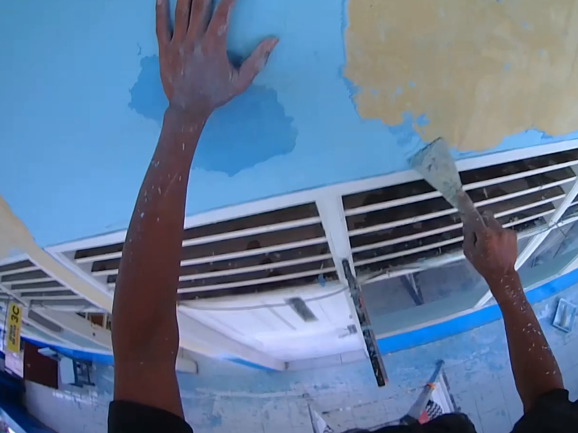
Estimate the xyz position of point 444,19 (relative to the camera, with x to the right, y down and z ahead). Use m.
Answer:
(0.176, -0.241, 0.261)

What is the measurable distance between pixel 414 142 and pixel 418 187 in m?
0.179

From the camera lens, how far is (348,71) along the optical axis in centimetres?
32.9

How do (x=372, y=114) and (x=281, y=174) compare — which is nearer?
(x=372, y=114)

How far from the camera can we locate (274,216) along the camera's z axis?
0.621 m

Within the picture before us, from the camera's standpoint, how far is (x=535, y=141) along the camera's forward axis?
425 millimetres

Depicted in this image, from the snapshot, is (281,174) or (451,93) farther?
(281,174)

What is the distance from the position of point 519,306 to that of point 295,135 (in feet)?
1.449

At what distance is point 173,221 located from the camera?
294 mm

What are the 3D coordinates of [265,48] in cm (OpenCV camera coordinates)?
(-3.4, -18.0, 28.4)

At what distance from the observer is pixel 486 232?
1.259 feet

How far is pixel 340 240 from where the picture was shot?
2.189ft

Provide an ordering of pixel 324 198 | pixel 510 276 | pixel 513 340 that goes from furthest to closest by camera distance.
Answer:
pixel 324 198, pixel 510 276, pixel 513 340

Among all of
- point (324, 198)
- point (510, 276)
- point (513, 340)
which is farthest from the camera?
point (324, 198)

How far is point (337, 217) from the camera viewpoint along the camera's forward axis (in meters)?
0.596

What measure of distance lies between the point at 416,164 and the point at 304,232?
323 mm

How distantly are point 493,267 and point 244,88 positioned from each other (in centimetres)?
44.7

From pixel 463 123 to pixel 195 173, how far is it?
0.445 meters

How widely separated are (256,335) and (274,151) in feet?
5.567

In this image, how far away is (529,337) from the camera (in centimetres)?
31.2

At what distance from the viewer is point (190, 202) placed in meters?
0.515

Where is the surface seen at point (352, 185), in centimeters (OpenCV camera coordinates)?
(11.3, -5.6, 51.8)

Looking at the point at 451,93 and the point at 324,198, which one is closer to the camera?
the point at 451,93
